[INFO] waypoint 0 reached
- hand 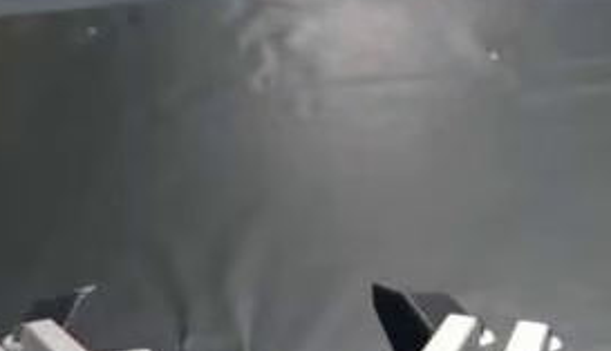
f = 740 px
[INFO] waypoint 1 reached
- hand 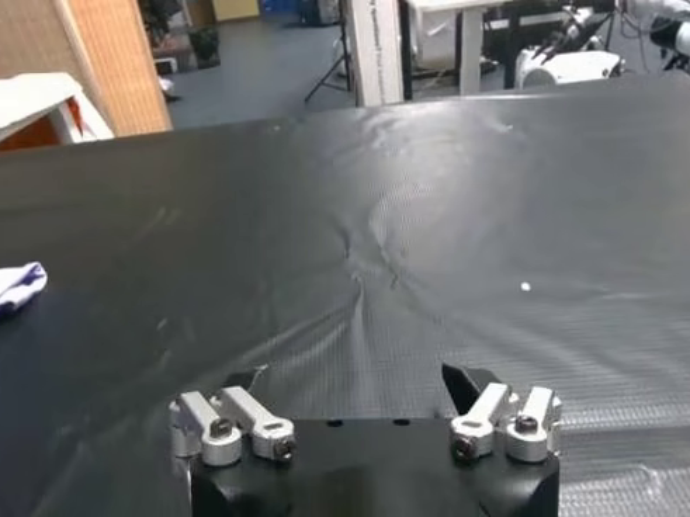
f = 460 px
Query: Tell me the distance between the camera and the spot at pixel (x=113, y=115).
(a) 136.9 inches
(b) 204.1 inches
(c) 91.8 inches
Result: c
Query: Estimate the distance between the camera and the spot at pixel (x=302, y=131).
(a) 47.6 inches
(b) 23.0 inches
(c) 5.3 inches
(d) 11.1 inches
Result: b
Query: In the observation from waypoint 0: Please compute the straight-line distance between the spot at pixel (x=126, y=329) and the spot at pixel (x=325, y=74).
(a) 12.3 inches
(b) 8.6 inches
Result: b
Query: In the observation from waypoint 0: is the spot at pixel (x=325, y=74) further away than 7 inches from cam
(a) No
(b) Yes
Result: b
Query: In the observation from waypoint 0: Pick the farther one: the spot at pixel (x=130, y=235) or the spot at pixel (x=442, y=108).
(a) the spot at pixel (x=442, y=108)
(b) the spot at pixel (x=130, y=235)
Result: a
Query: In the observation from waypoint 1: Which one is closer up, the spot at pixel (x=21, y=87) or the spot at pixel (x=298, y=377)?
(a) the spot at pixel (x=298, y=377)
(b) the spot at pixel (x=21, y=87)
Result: a
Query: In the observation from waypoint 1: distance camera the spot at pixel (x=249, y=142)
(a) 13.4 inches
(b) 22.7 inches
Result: b
